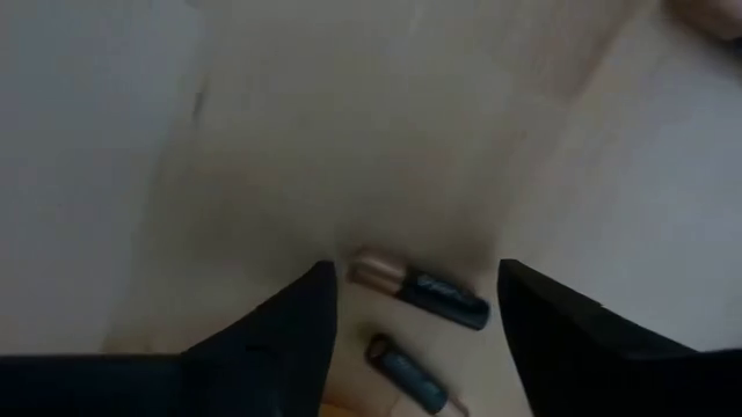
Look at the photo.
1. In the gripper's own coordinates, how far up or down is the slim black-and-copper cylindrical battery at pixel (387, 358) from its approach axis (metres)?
down by 0.025 meters
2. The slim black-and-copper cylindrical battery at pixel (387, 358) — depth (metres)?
0.112 meters
